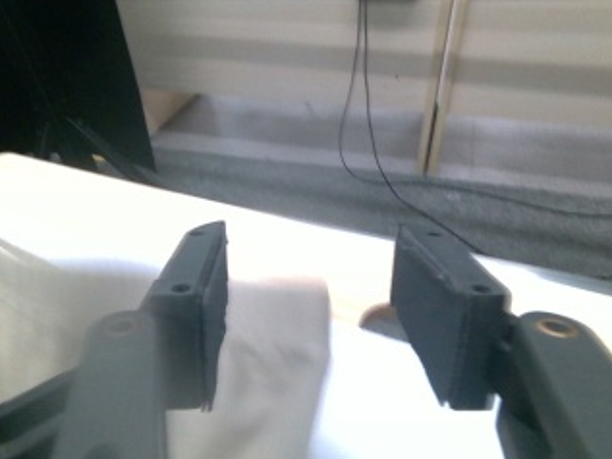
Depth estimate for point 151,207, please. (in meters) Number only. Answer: 0.415
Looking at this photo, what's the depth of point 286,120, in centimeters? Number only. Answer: 181.3
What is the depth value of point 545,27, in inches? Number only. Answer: 44.1
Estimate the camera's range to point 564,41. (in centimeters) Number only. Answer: 113.0
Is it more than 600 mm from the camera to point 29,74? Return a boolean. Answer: True
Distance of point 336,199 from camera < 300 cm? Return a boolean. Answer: True
